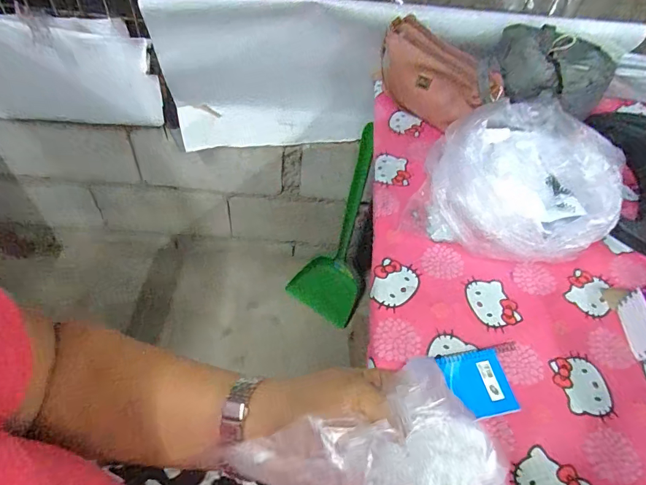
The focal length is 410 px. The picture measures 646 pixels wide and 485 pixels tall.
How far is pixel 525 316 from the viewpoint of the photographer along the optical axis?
23.98 inches

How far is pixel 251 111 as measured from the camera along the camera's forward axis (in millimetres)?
1020

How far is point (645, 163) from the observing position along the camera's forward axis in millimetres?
775

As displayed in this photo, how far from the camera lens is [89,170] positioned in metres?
1.164

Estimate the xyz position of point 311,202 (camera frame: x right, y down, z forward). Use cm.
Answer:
(-3.4, -12.4, 127.5)

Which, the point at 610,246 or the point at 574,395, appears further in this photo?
the point at 610,246

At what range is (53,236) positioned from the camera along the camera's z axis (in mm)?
1331

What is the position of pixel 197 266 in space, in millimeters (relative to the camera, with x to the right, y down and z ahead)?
(-429, 81, 1423)

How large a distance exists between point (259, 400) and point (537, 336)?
48.5 centimetres

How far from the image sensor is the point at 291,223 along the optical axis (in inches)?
52.56

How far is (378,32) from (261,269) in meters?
0.816

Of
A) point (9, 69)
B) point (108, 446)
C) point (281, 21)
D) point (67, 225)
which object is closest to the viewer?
point (108, 446)

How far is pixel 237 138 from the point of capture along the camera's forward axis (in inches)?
41.88

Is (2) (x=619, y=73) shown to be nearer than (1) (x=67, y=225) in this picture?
Yes

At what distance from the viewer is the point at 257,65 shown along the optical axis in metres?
0.928

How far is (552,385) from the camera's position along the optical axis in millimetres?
551

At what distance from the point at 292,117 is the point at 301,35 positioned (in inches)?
8.41

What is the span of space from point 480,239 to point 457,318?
126 millimetres

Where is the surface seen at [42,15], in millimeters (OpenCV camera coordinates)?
(-572, -464, 853)

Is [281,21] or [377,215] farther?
[281,21]

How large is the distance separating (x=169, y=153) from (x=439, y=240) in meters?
0.770

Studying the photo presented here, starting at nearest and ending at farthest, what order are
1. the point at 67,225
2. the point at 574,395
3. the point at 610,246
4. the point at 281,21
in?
1. the point at 574,395
2. the point at 610,246
3. the point at 281,21
4. the point at 67,225

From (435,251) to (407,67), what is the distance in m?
0.383
